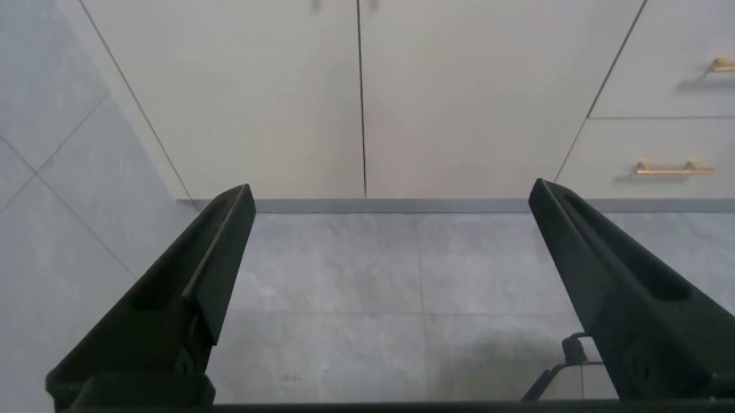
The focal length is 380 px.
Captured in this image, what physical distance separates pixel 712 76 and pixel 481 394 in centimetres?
71.7

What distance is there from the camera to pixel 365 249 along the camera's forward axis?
3.213 feet

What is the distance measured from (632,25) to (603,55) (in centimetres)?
5.4

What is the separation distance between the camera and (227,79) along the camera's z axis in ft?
2.221

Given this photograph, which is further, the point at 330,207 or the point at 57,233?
the point at 330,207

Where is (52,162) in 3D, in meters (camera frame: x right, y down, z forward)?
(-0.493, -0.079, 0.578)

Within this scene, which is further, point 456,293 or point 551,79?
point 456,293

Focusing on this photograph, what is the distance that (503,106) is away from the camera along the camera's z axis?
706mm

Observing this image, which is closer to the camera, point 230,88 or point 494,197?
point 230,88

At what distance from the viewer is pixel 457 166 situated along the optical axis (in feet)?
2.731

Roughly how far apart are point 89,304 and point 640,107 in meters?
1.070

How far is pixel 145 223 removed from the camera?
2.685 ft

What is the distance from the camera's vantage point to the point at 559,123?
734 mm

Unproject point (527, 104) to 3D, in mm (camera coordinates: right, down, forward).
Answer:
(299, -202, 702)

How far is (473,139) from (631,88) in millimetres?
285

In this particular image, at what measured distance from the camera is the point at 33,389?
21.86 inches

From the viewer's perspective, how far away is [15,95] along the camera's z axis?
20.35 inches
